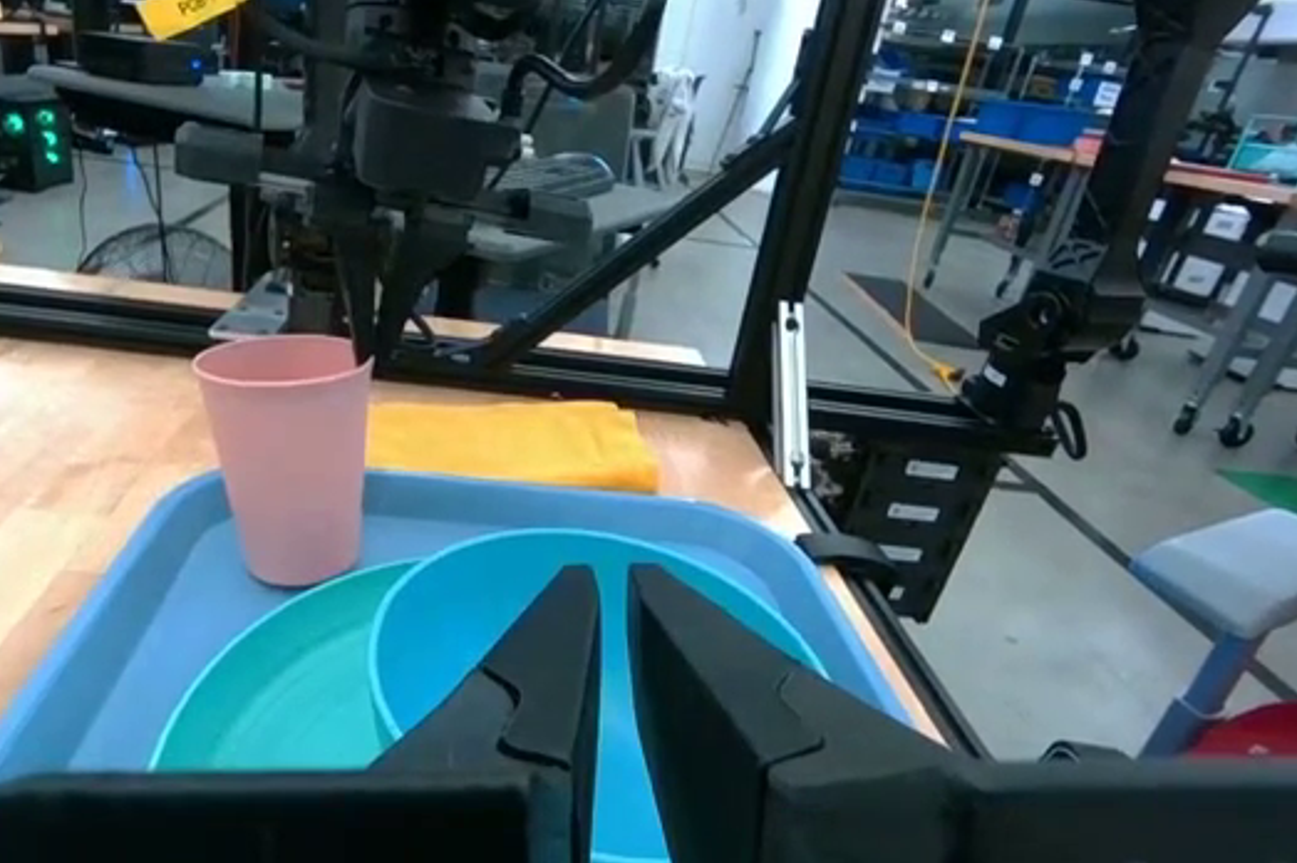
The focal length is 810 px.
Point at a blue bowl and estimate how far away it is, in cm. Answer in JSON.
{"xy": [455, 603], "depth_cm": 29.8}
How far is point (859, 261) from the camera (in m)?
4.618
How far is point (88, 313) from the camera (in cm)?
66.2
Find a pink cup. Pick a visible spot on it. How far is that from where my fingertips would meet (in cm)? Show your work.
Where the fingertips would meet: pixel (604, 590), depth ≈ 11.0 cm
Pink cup: pixel (301, 462), depth ≈ 36.2 cm
Forward = object depth − fingertip depth = 36.2 − 11.0 = 25.2 cm
Right of the fingertips ≈ -11.3 cm
Down from the fingertips ≈ -1.3 cm
Distance = √(forward² + right² + down²) = √(25.2² + (-11.3)² + (-1.3)²) = 27.6 cm
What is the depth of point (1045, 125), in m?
3.850
